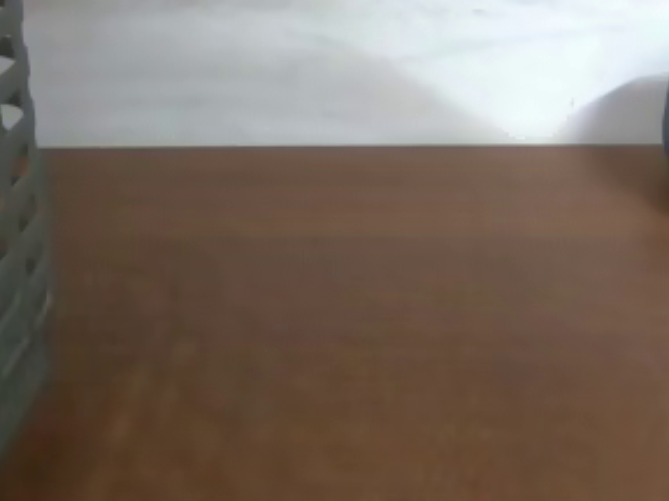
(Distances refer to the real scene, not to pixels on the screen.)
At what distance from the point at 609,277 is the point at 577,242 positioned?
0.042 m

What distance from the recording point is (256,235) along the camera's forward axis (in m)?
0.496

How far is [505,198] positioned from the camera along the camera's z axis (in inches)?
20.82

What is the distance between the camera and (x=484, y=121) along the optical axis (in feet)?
2.031

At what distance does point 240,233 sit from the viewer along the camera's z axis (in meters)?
0.499

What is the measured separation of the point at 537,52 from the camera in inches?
23.02

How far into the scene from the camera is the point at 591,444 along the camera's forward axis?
0.328m

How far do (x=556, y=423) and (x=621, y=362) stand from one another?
5.9 centimetres

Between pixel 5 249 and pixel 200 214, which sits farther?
pixel 200 214

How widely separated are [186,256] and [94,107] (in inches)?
9.36

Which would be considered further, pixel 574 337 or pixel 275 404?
pixel 574 337

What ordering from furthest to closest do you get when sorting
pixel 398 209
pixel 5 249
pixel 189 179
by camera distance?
pixel 189 179, pixel 398 209, pixel 5 249

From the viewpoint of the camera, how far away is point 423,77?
23.76 inches

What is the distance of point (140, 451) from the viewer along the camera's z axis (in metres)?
0.335

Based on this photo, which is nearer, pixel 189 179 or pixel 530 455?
pixel 530 455

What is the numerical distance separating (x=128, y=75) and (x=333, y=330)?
1.099 ft

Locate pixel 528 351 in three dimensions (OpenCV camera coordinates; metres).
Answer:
(0.099, 0.051, 0.384)

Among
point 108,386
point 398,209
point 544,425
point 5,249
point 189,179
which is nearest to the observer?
point 5,249

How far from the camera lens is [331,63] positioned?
604 mm

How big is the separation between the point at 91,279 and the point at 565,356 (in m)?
0.277

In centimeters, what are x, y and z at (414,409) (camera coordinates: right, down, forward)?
(3.7, 7.4, 35.2)

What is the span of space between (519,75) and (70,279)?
0.370 m

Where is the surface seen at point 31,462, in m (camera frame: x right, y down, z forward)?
(-0.132, 0.093, 0.331)
